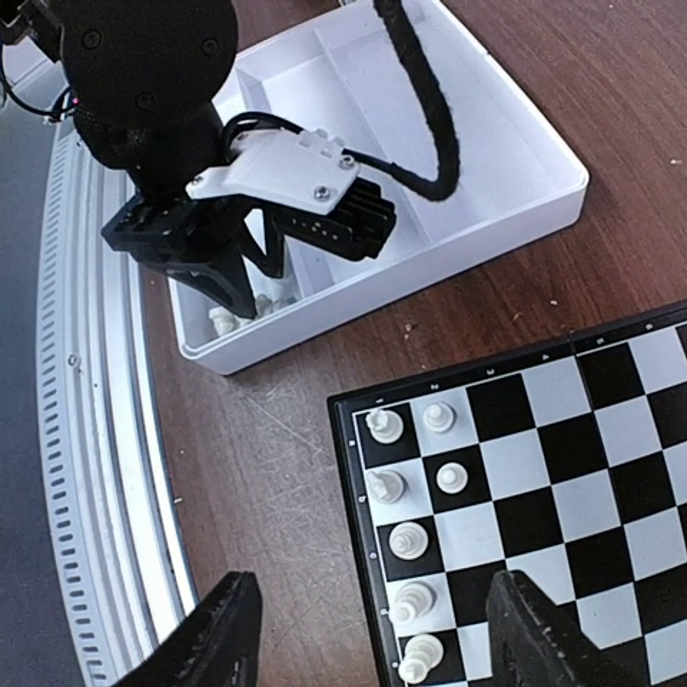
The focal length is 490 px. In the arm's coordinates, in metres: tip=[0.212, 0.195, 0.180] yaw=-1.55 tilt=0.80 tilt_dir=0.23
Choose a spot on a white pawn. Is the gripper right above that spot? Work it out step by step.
White pawn: pixel (424, 651)
Going straight down, the gripper lands at: (438, 549)
Offset right in the image: about -0.007 m
Offset up in the image: about -0.054 m
Image right, in the arm's axes = (cos(yaw), sin(yaw)) = (cos(-1.55), sin(-1.55)) = (0.021, -1.000)
Image up, in the arm's axes = (-sin(yaw), cos(yaw)) = (1.000, 0.021)
Move = offset right * image right + offset up * image up = -0.007 * (0.021, -1.000) + (-0.054) * (1.000, 0.021) = (-0.054, 0.006) m
New position = tip + move = (0.212, 0.195) + (-0.054, 0.006) = (0.158, 0.201) m
Distance to move = sqrt((-0.054)^2 + 0.006^2) = 0.054 m
Lined up (within 0.02 m)? 0.054 >= 0.02, so no
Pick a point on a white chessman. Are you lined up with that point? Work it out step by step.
White chessman: pixel (414, 600)
Going straight down, the gripper lands at: (438, 549)
Offset right in the image: about -0.013 m
Offset up in the image: about -0.026 m
Image right, in the arm's axes = (cos(yaw), sin(yaw)) = (cos(-1.55), sin(-1.55)) = (0.021, -1.000)
Image up, in the arm's axes = (-sin(yaw), cos(yaw)) = (1.000, 0.021)
Move = offset right * image right + offset up * image up = -0.013 * (0.021, -1.000) + (-0.026) * (1.000, 0.021) = (-0.026, 0.012) m
New position = tip + move = (0.212, 0.195) + (-0.026, 0.012) = (0.186, 0.207) m
Distance to move = sqrt((-0.026)^2 + 0.012^2) = 0.029 m
Lined up (within 0.02 m)? 0.029 >= 0.02, so no
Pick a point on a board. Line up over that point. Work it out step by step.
Board: pixel (593, 440)
Going straight down, the gripper lands at: (438, 549)
Offset right in the image: about 0.085 m
Offset up in the image: about 0.050 m
Image right, in the arm's axes = (cos(yaw), sin(yaw)) = (cos(-1.55), sin(-1.55)) = (0.021, -1.000)
Image up, in the arm's axes = (-sin(yaw), cos(yaw)) = (1.000, 0.021)
Move = offset right * image right + offset up * image up = 0.085 * (0.021, -1.000) + 0.050 * (1.000, 0.021) = (0.052, -0.084) m
New position = tip + move = (0.212, 0.195) + (0.052, -0.084) = (0.264, 0.111) m
Distance to move = sqrt(0.052^2 + (-0.084)^2) = 0.099 m
Already lined up (within 0.02 m)? 0.099 >= 0.02, so no
